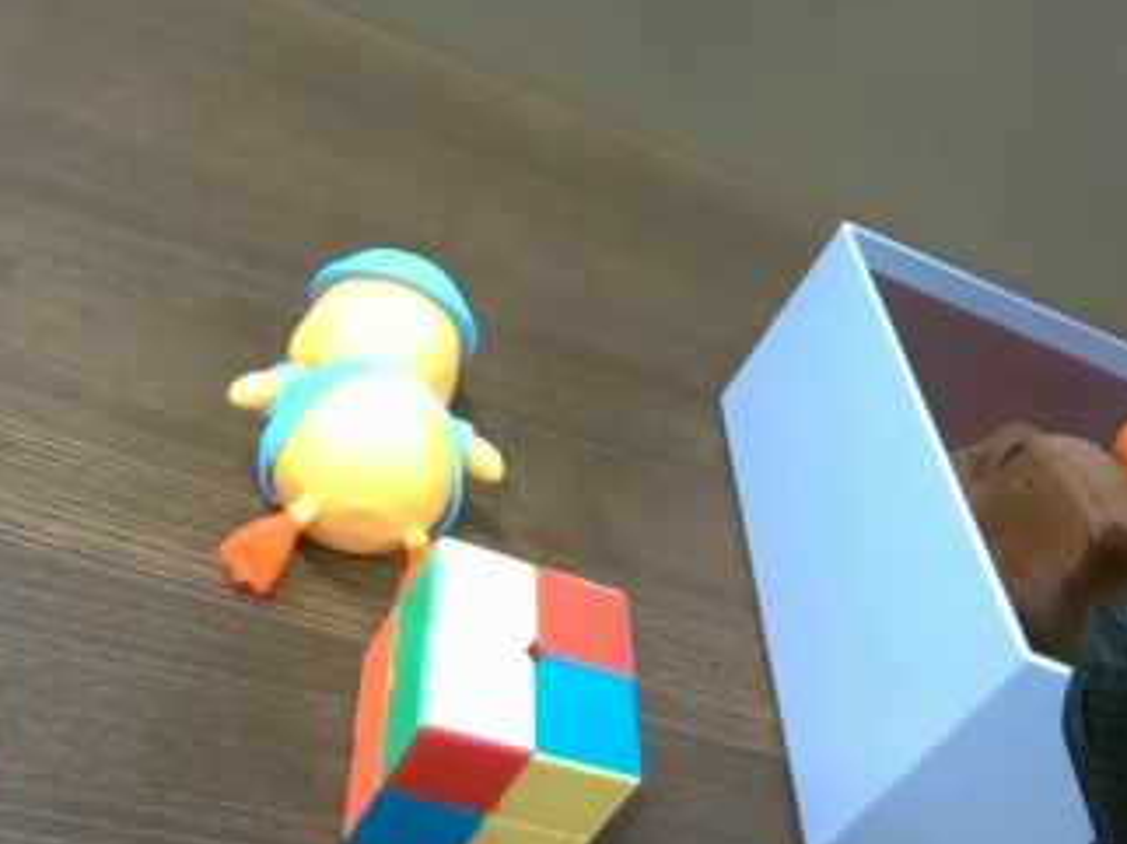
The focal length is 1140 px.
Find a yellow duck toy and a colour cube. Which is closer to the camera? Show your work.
Yellow duck toy: at (369, 453), depth ≈ 29.0 cm
Colour cube: at (495, 758), depth ≈ 22.6 cm
Comparison: 22.6 < 29.0
Closer: colour cube
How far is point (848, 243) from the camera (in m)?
0.394
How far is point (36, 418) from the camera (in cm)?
30.2
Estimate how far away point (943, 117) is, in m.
0.636
